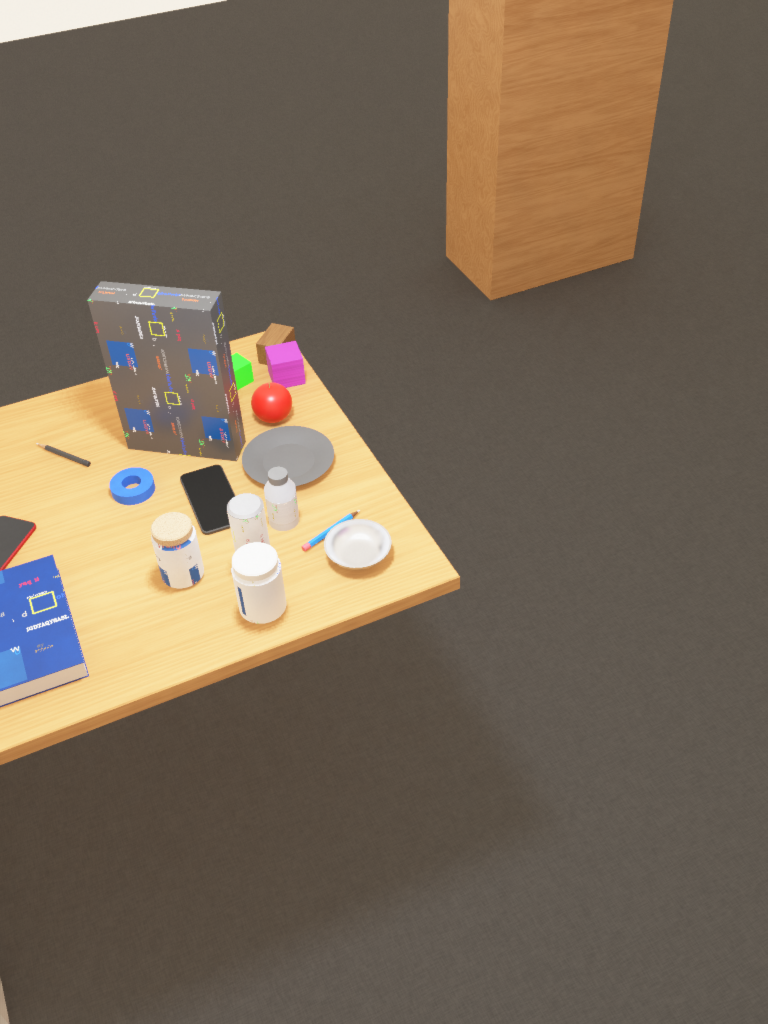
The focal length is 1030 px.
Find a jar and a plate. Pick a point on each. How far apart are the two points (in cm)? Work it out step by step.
Jar: at (177, 550), depth ≈ 148.2 cm
Plate: at (289, 453), depth ≈ 175.2 cm
Gap across the image ≈ 20.7 cm
Depth gap = 175.2 - 148.2 = 27.0 cm
Distance = √(gap across the image² + depth gap²) = √(20.7² + 27.0²) = 34.0 cm
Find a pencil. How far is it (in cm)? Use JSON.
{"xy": [326, 531], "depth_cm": 160.8}
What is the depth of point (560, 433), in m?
2.887
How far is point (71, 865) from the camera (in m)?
2.010
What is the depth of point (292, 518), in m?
1.614
